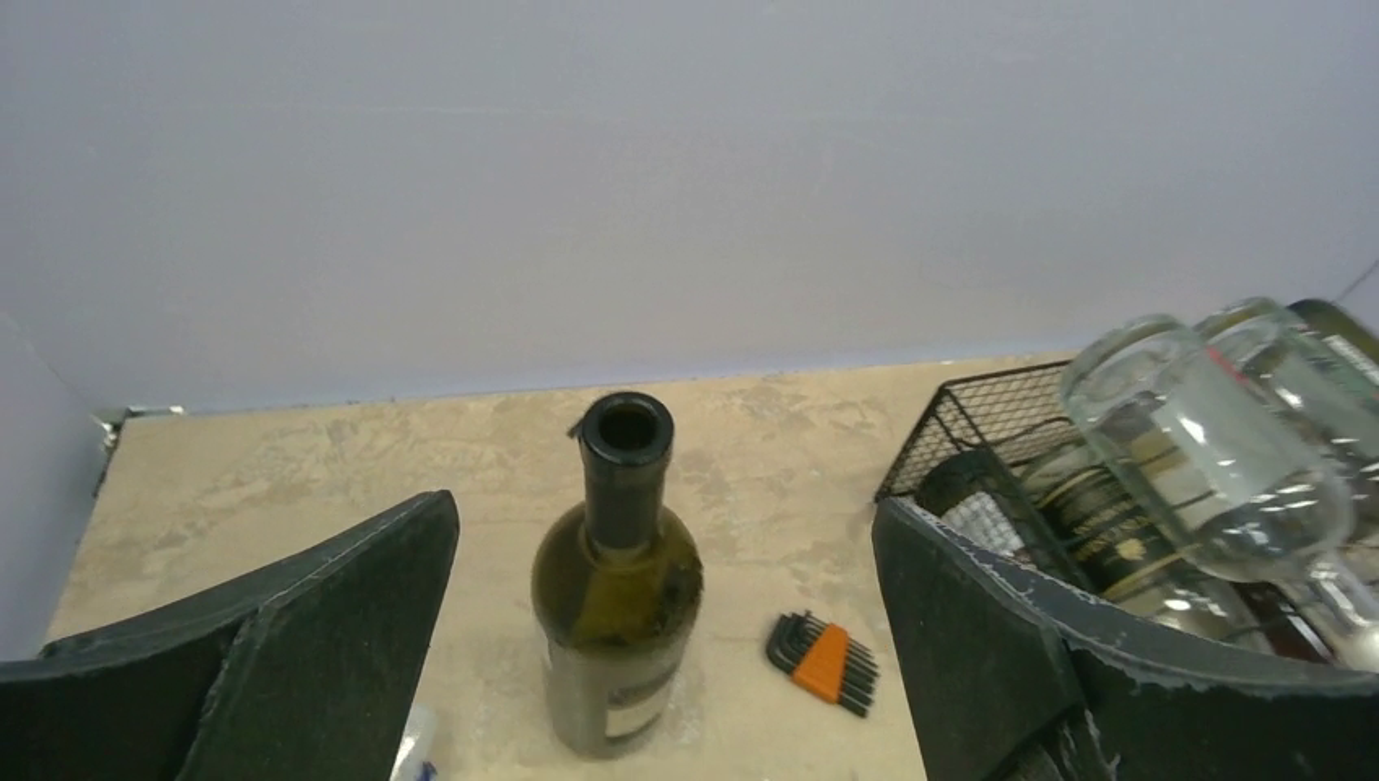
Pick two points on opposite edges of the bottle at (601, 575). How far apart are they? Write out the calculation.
Real size ≈ 7.1 cm
Edge pixels: (532, 575), (701, 575)
Size in pixels = 701 − 532 = 169 px
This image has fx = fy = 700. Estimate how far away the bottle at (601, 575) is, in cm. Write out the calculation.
Distance from the camera = focal length × real size ÷ size in pixels = 700 × 7.1 ÷ 169 = 29.4 cm
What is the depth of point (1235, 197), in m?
0.608
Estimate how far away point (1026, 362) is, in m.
0.702
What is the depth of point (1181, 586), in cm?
46.0
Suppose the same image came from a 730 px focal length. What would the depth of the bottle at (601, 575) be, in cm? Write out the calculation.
Distance from the camera = focal length × real size ÷ size in pixels = 730 × 7.1 ÷ 169 = 30.7 cm
